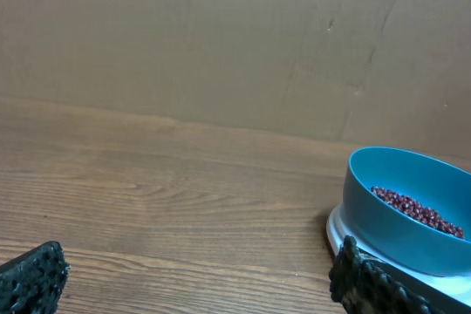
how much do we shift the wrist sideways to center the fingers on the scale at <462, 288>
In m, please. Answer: right by 0.253 m
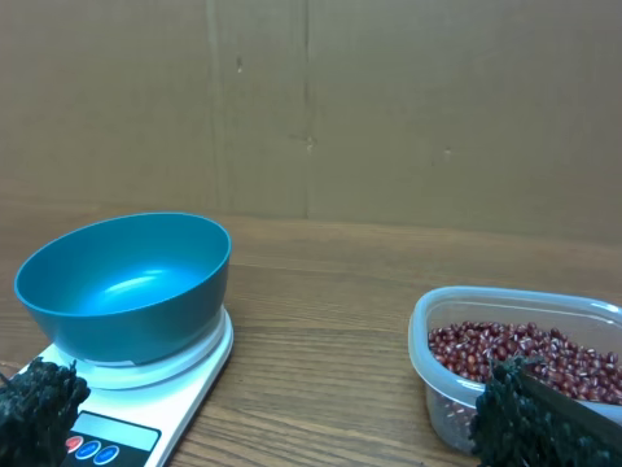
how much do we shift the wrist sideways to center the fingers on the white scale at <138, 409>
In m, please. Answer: left by 0.104 m
